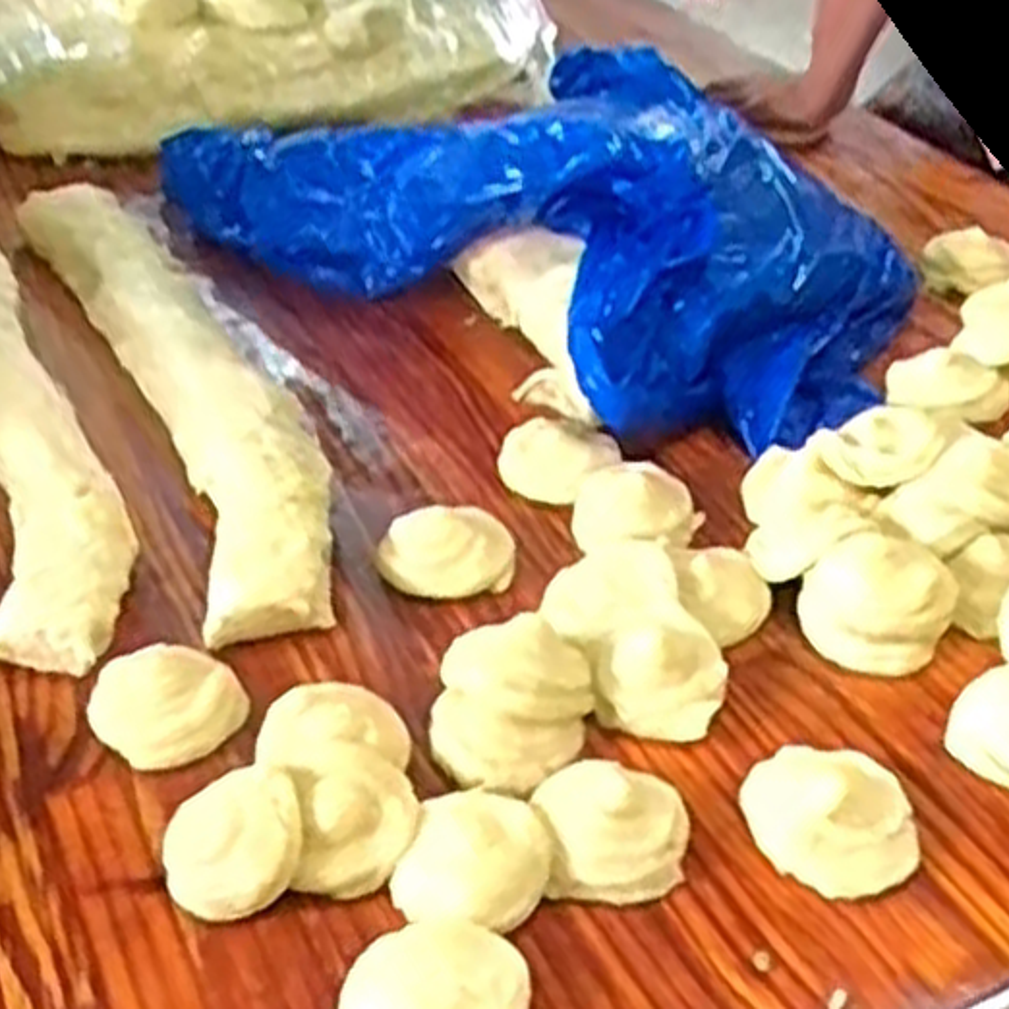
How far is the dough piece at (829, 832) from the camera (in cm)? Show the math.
Edges: (746, 822), (916, 823)
Actual size ~ 8.7 cm
Size in pixels = sqrt((916 - 746)**2 + (823 - 822)**2) = 170 px
Focal length ~ 1410 px
Distance from the camera = focal length * actual size / size in pixels = 1410 * 8.7 / 170 = 72.2 cm
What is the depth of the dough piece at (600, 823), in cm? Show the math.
Edges: (530, 802), (684, 802)
Actual size ~ 7.8 cm
Size in pixels = 684 - 530 = 154 px
Distance from the camera = focal length * actual size / size in pixels = 1410 * 7.8 / 154 = 71.4 cm
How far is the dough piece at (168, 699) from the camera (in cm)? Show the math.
Edges: (86, 707), (250, 707)
Actual size ~ 9.2 cm
Size in pixels = 250 - 86 = 164 px
Distance from the camera = focal length * actual size / size in pixels = 1410 * 9.2 / 164 = 79.1 cm
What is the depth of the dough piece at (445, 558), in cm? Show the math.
Edges: (375, 552), (516, 552)
Actual size ~ 9.0 cm
Size in pixels = 516 - 375 = 141 px
Distance from the camera = focal length * actual size / size in pixels = 1410 * 9.0 / 141 = 90.0 cm
